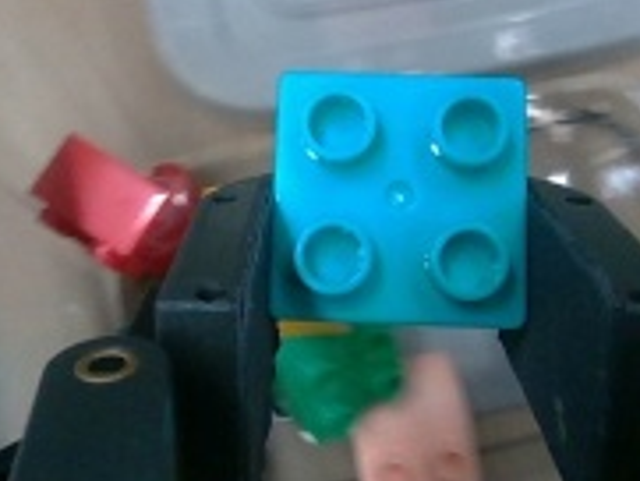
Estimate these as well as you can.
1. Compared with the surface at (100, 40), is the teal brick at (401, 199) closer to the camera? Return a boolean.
true
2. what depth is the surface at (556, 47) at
I'd say 27.1cm.
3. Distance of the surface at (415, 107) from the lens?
The depth is 10.3cm.
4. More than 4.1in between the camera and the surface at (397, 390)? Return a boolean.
true
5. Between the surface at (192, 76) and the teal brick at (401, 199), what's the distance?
Just about 17.9cm.
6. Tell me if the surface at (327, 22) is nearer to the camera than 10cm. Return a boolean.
false
